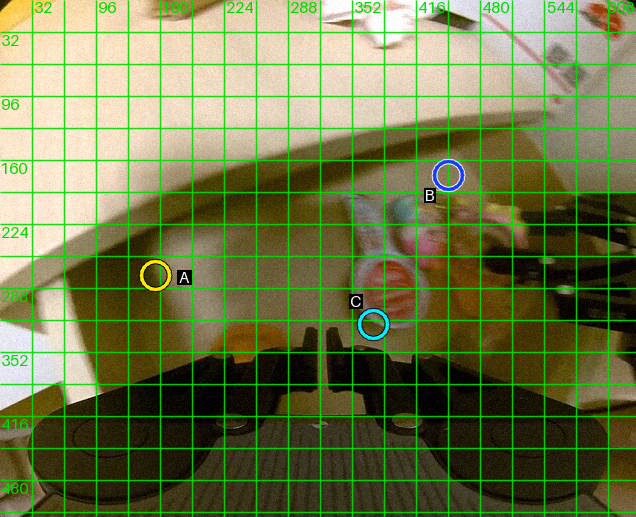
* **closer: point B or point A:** point A
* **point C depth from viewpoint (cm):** 21.8
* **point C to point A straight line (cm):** 16.2
